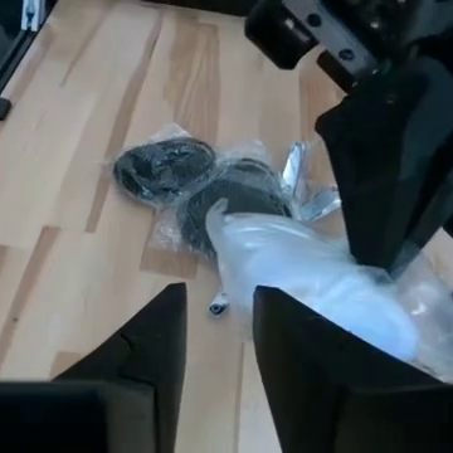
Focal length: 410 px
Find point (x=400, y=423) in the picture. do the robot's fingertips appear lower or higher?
higher
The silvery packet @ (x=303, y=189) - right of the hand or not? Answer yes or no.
yes
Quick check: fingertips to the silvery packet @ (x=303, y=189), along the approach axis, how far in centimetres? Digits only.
27.9
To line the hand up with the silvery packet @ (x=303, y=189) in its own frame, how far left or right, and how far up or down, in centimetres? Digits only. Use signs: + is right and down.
(10.4, 4.6)
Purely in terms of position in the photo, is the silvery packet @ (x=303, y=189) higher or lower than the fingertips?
higher
